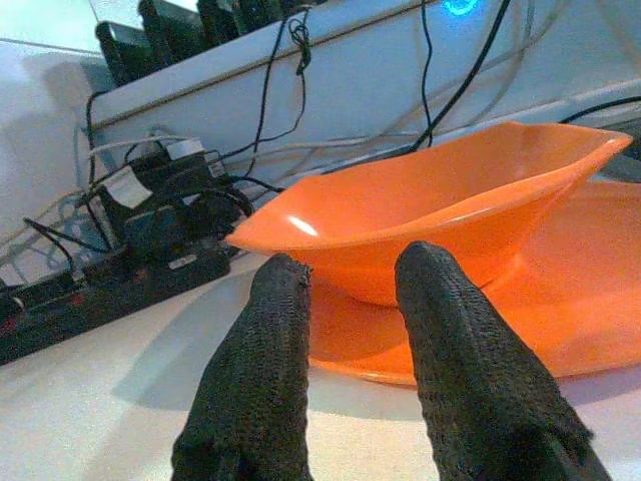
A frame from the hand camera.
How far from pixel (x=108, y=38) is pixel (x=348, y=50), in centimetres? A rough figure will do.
Approx. 41 centimetres.
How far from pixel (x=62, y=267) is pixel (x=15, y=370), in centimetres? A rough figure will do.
Approx. 28 centimetres.
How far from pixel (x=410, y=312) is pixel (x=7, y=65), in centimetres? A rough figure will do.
Approx. 71 centimetres.
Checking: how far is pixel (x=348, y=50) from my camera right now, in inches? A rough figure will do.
Approx. 21 inches.
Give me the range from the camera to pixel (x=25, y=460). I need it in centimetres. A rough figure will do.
Approx. 20 centimetres.
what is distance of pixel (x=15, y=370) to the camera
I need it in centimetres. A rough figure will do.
Approx. 32 centimetres.
